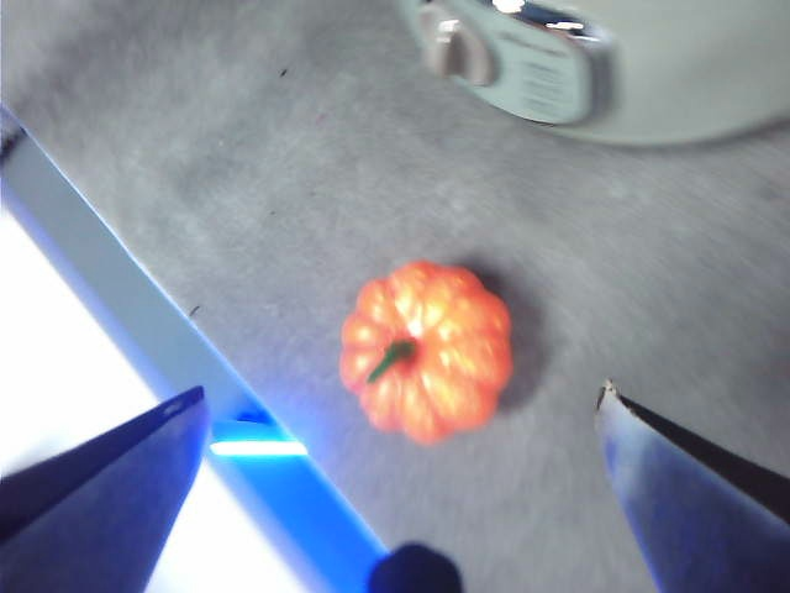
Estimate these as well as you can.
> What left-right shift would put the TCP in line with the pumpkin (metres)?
right: 0.010
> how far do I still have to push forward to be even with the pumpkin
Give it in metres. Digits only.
0.109
